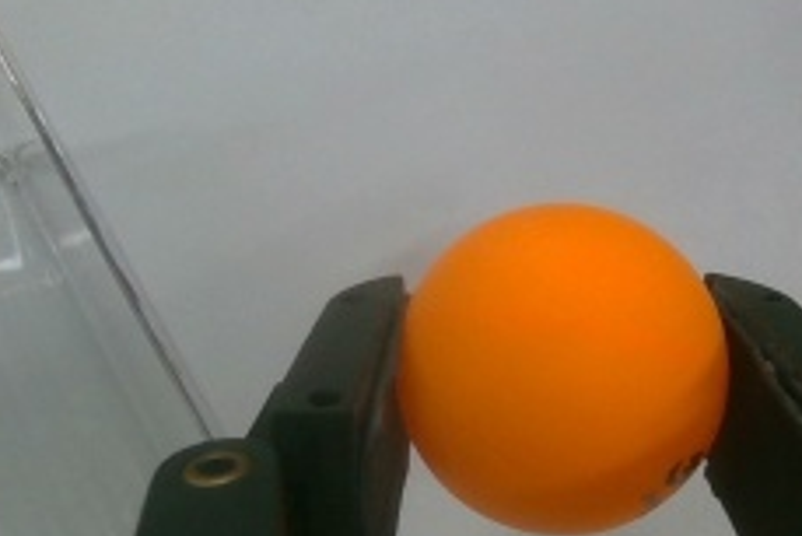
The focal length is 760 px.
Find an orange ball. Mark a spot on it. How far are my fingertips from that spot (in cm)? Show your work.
Where the fingertips would meet: at (545, 341), depth: about 11.4 cm
Orange ball: at (565, 345), depth: about 7.0 cm
Ahead = object depth - fingertip depth = 7.0 - 11.4 = -4.4 cm
Right of the fingertips: about -0.2 cm
Down from the fingertips: about -0.2 cm
Distance = sqrt(ahead^2 + right^2 + down^2) = sqrt((-4.4)^2 + (-0.2)^2 + (-0.2)^2) = 4.4 cm
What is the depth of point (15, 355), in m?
0.200
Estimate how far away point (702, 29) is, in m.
0.348
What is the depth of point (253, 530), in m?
0.060
